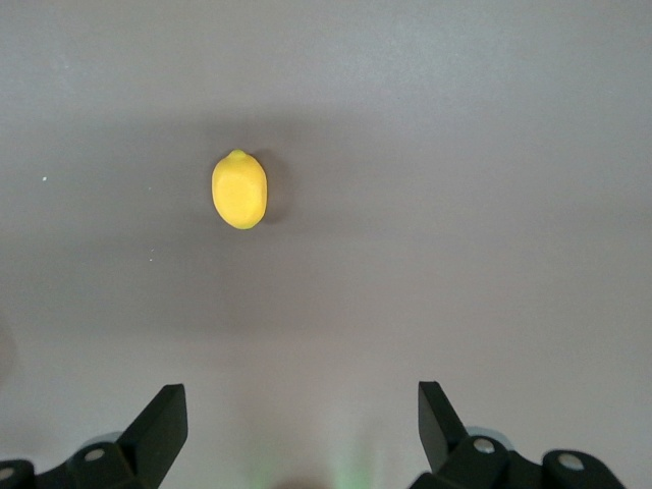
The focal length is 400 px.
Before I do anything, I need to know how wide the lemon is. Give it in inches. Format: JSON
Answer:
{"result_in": 2.4}
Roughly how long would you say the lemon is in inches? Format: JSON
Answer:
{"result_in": 3.5}
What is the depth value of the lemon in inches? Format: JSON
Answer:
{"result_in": 17.3}
